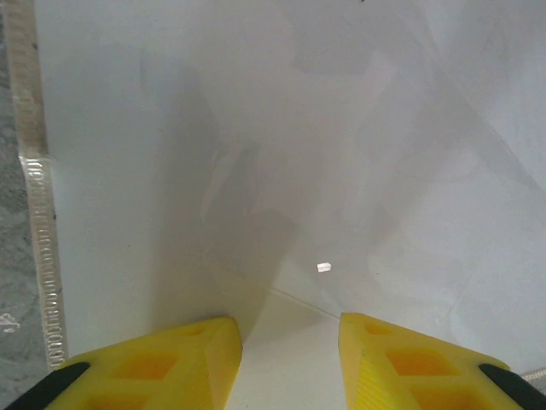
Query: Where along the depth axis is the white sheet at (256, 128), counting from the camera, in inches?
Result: It's about 3.2 in away.
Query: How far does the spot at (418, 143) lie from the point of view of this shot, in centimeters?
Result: Around 10.4 cm.
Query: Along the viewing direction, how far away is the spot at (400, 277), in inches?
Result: Close to 4.5 in.
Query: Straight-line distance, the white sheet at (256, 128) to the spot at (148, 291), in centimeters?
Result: Best guess: 4.7 cm.
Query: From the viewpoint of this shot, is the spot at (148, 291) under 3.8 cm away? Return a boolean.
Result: False
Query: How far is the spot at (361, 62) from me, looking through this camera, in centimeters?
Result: 8.8 cm from the camera.
